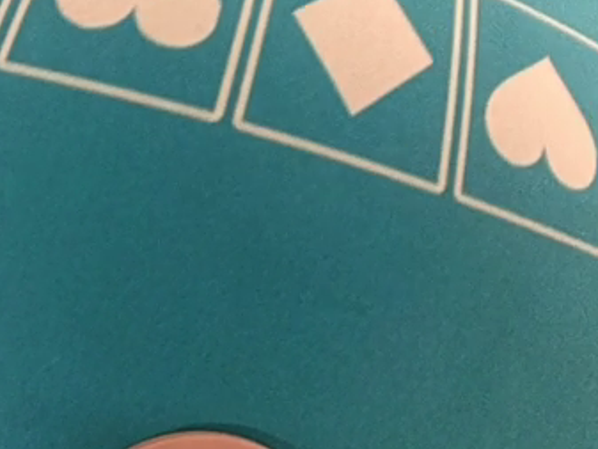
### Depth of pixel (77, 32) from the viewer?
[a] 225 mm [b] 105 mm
b

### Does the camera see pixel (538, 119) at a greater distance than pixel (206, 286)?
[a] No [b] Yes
b

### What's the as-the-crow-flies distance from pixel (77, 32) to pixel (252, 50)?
33 mm

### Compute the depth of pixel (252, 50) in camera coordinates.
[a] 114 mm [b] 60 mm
a

